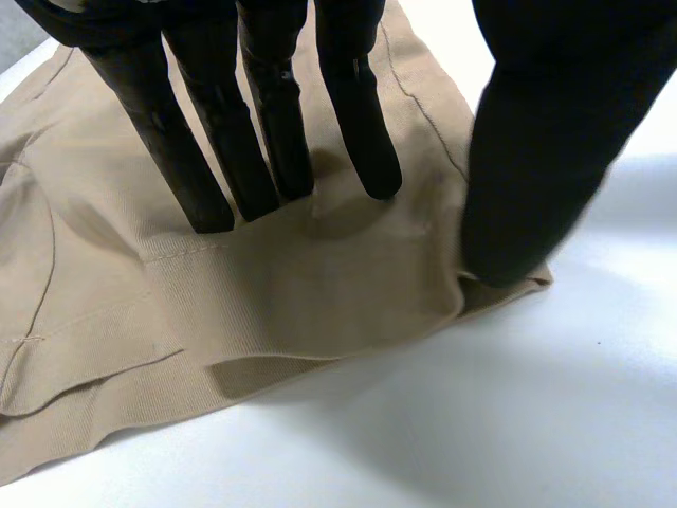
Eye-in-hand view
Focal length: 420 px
How much distance separates the camera from the surface at (607, 284)?
20.8 centimetres.

How much distance separates the camera from the surface at (622, 199)?
22.4 centimetres.

What distance separates the surface at (628, 185) from the camera?
22.6 centimetres.

